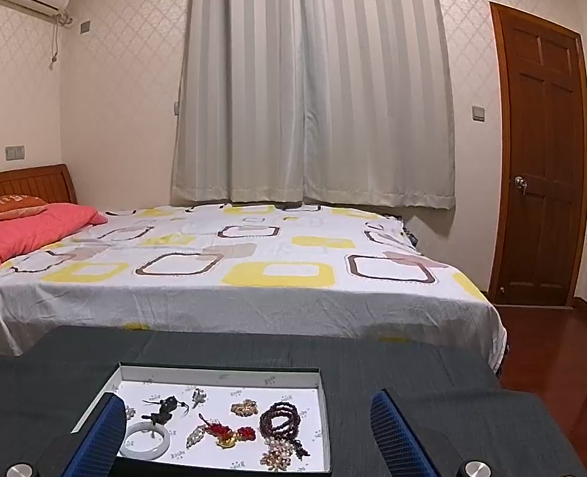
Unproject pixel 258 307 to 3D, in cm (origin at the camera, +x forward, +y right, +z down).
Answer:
(76.8, -7.3, 14.7)

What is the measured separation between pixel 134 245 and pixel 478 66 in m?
2.23

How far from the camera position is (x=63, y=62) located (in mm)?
2068

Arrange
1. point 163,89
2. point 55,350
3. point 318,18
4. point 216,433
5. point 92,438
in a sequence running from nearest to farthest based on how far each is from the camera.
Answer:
point 92,438
point 216,433
point 55,350
point 318,18
point 163,89

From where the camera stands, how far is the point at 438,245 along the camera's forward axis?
7.198 feet

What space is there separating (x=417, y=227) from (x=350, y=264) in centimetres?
136.0

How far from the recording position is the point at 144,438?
39.7 centimetres

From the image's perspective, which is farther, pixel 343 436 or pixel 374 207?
pixel 374 207

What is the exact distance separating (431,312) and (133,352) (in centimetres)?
63.0

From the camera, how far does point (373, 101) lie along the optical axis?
197.8 centimetres

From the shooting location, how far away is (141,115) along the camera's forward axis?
2.16 meters

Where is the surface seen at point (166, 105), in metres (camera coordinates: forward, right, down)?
(2.145, -0.775, -0.876)

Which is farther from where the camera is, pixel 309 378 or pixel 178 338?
pixel 178 338

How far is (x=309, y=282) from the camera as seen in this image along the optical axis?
807mm

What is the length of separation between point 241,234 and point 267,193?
79.3cm

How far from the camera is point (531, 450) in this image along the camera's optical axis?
1.191ft

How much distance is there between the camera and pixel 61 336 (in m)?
0.71

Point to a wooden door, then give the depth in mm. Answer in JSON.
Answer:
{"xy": [540, 157], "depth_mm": 2020}

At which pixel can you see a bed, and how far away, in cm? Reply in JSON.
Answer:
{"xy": [196, 271], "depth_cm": 91.8}
